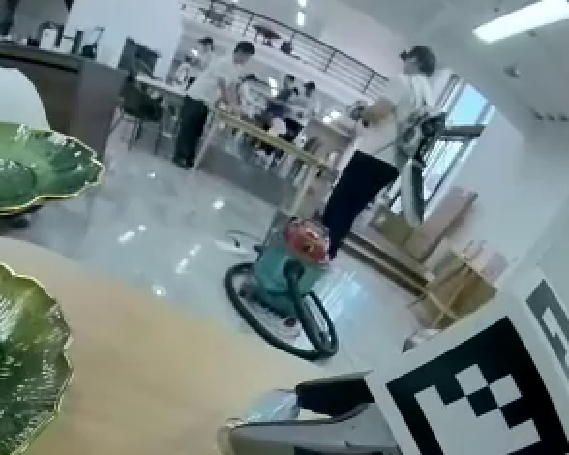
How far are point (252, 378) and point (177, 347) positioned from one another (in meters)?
0.106

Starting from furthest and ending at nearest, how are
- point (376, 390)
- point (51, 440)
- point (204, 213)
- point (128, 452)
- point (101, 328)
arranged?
1. point (204, 213)
2. point (101, 328)
3. point (128, 452)
4. point (51, 440)
5. point (376, 390)

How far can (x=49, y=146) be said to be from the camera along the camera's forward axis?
0.741 ft

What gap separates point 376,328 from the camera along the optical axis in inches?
78.76

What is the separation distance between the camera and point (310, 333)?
3.775 ft

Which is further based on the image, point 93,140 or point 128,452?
point 93,140

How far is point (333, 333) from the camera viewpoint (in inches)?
58.87

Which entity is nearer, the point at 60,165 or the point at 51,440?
the point at 51,440

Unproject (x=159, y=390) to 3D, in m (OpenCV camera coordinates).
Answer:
(-0.124, 0.163, 0.247)

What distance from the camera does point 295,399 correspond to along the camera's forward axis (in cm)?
22.4

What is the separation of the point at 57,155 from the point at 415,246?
482.0 cm

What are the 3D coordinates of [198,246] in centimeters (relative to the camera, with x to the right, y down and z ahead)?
(-49.3, 10.1, 166.0)

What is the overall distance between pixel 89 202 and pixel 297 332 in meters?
1.385

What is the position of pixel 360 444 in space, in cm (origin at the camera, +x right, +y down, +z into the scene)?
(4.0, 9.5, 11.2)

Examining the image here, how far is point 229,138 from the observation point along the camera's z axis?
3712mm

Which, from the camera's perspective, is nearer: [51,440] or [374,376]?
[374,376]

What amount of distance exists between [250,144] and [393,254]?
2304 millimetres

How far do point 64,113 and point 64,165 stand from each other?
4.981ft

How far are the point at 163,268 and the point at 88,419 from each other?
1177 mm

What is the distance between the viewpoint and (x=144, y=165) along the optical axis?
8.719 feet

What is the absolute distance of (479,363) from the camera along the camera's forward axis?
89 millimetres

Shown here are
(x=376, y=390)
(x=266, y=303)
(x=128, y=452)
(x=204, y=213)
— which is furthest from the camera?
(x=204, y=213)

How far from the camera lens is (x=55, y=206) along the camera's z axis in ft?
4.219
